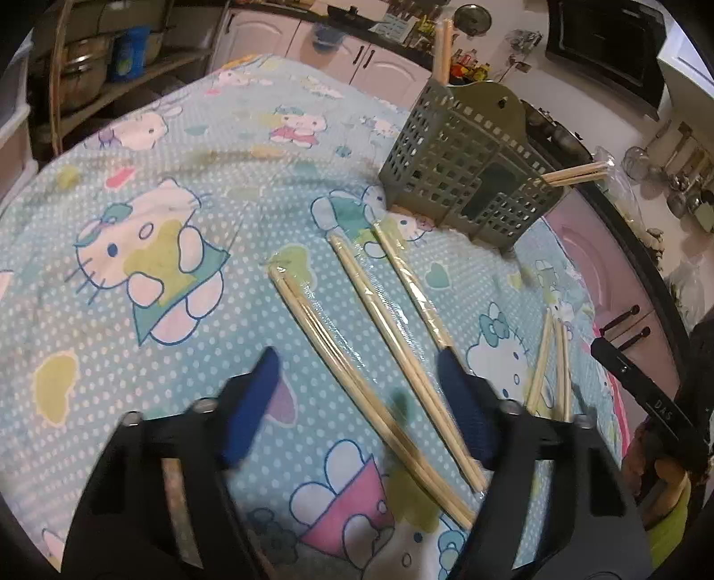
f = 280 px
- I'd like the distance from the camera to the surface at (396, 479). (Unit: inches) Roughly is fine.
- It's about 4 in away.
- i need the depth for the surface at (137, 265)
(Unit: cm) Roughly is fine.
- Maybe 11 cm.
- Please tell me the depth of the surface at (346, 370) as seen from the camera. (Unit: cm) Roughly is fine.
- 13 cm.
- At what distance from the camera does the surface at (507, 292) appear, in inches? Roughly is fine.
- It's 10 in away.
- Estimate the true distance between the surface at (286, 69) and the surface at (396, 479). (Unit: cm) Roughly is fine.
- About 62 cm apart.
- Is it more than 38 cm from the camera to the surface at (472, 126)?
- No
